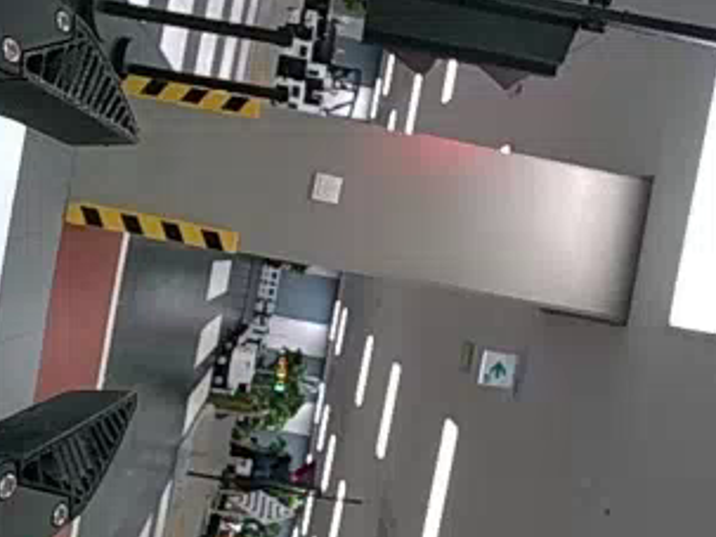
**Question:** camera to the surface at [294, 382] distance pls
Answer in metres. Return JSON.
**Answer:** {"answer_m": 10.00}

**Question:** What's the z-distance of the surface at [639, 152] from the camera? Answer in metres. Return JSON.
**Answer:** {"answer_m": 2.67}

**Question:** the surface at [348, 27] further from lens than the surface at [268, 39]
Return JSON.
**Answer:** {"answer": true}

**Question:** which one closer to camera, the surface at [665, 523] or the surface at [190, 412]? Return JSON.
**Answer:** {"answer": "surface at [665, 523]"}

